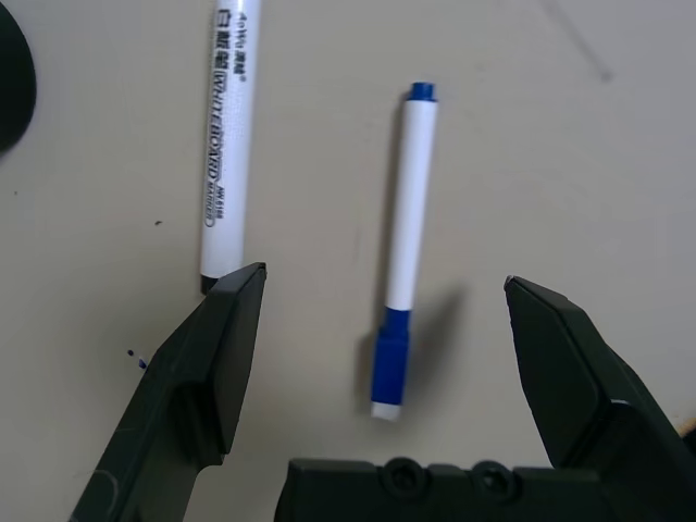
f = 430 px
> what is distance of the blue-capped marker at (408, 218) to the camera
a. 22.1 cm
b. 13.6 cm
b. 13.6 cm
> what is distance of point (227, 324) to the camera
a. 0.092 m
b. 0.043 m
a. 0.092 m
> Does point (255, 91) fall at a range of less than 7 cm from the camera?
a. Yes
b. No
b. No
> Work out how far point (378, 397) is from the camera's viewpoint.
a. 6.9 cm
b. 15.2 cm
b. 15.2 cm
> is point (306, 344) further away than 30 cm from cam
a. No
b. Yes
a. No
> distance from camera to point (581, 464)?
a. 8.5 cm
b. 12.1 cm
a. 8.5 cm
